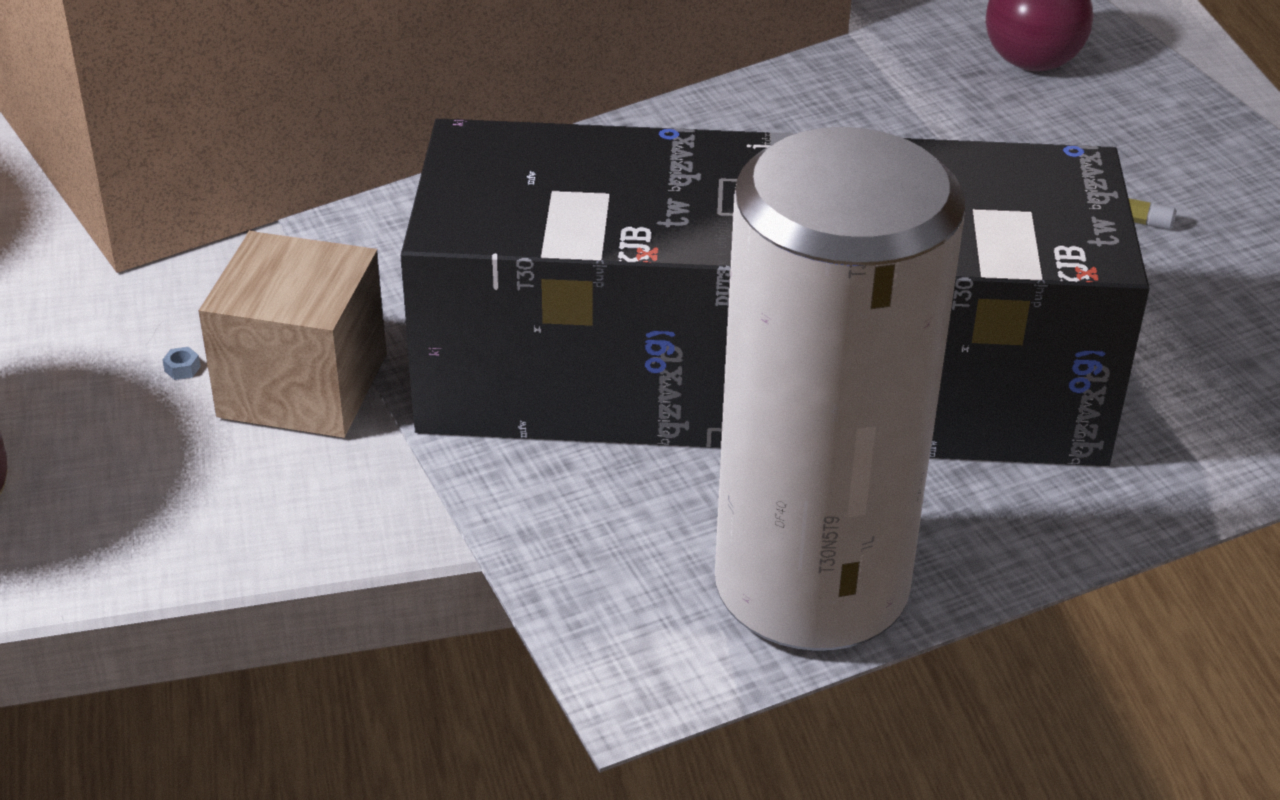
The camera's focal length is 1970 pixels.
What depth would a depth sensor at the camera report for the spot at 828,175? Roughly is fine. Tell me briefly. 454 mm.
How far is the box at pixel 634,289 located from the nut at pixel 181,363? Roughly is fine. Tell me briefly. roughly 152 mm
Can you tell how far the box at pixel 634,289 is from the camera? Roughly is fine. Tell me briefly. The box at pixel 634,289 sits about 546 mm away.
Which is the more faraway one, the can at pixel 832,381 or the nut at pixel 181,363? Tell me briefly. The nut, by depth.
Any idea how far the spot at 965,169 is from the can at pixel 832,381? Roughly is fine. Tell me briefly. approx 145 mm
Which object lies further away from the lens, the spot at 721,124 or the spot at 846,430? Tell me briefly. The spot at 721,124, it's more distant.
